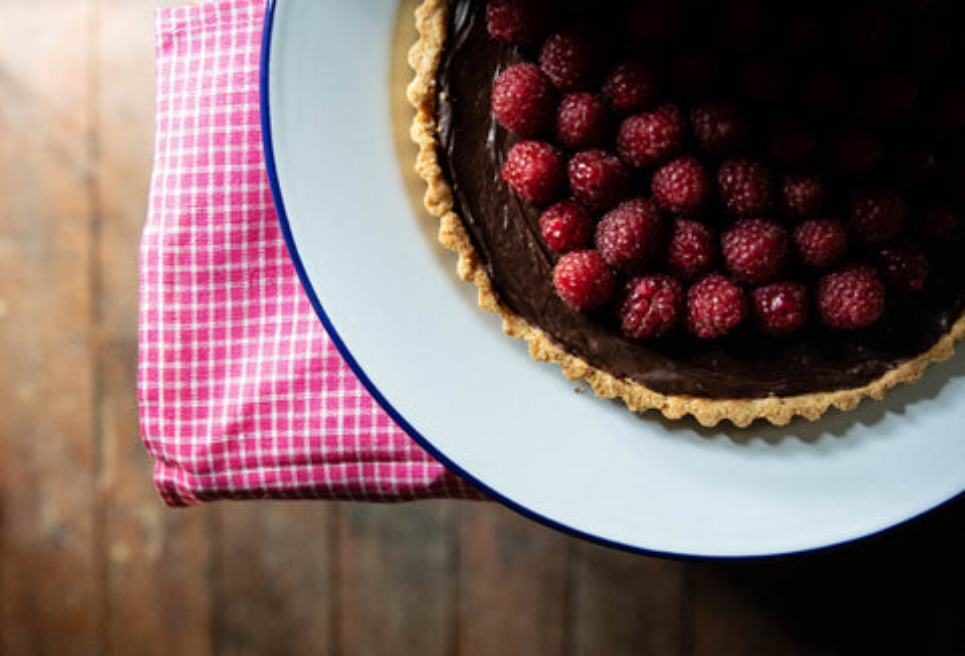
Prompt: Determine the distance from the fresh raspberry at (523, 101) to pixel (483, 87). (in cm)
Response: 2.0 cm.

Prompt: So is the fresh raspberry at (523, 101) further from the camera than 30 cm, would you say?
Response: Yes.

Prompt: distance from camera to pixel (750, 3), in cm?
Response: 38.1 cm.

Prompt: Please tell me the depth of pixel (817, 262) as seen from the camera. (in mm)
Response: 392 mm.

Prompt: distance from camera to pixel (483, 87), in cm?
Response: 40.3 cm.

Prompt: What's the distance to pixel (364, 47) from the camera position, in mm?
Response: 405 mm.

